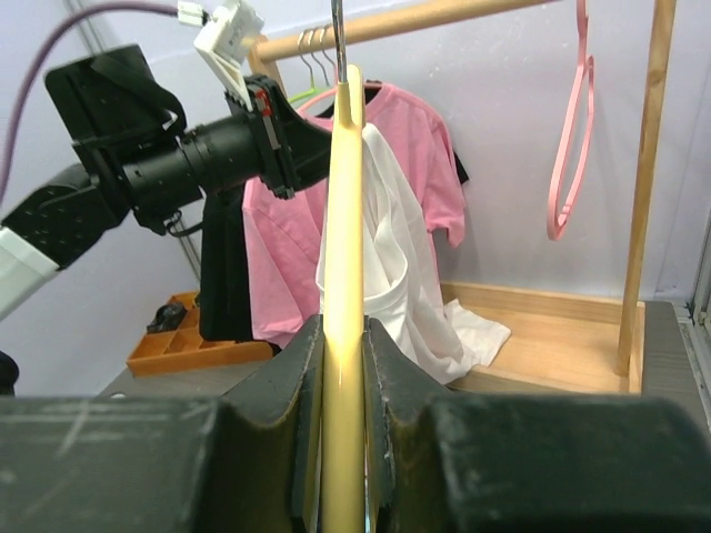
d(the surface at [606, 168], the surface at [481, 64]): 27.9 centimetres
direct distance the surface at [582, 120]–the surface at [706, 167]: 20.4 centimetres
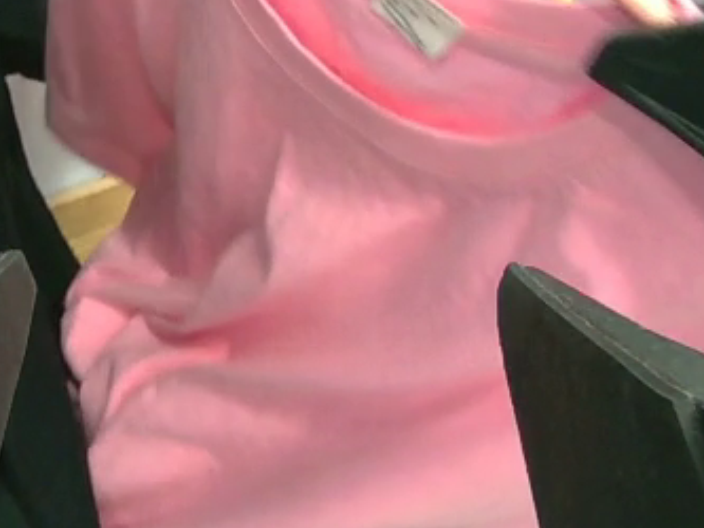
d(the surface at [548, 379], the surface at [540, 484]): 1.8 centimetres
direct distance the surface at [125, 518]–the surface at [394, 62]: 29.6 centimetres
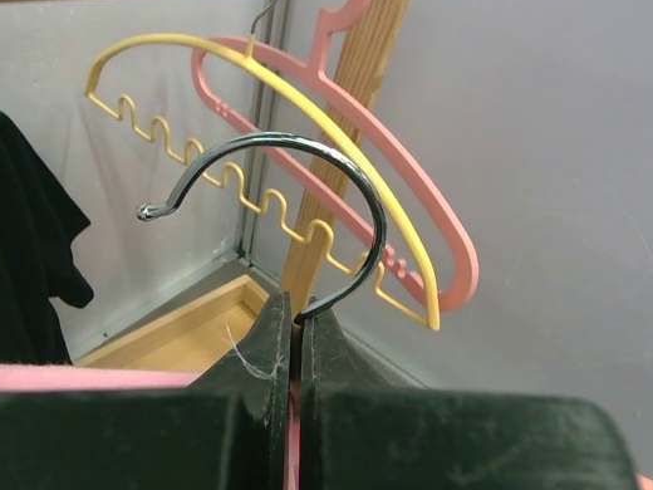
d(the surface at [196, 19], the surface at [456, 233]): 43.9 centimetres
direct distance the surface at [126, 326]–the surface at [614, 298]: 68.7 centimetres
